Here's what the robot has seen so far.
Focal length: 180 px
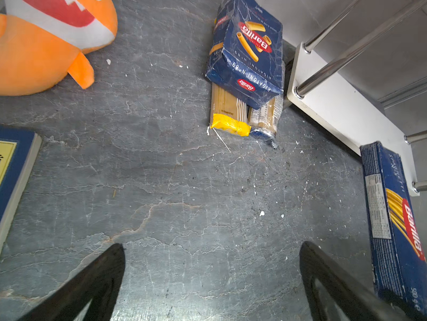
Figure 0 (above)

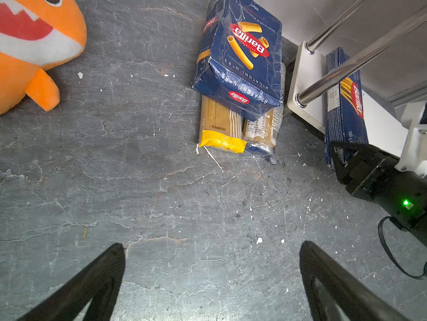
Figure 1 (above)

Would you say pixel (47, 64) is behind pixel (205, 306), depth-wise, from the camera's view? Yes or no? No.
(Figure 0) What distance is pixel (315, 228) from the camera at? 404 millimeters.
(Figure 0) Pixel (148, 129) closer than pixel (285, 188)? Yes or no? Yes.
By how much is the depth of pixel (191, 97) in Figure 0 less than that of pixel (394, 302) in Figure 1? 64 millimeters.
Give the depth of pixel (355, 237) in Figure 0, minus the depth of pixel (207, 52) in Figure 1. 195 millimeters.
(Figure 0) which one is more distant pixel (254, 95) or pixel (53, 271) Pixel (254, 95).
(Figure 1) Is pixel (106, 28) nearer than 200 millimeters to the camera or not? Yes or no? No.
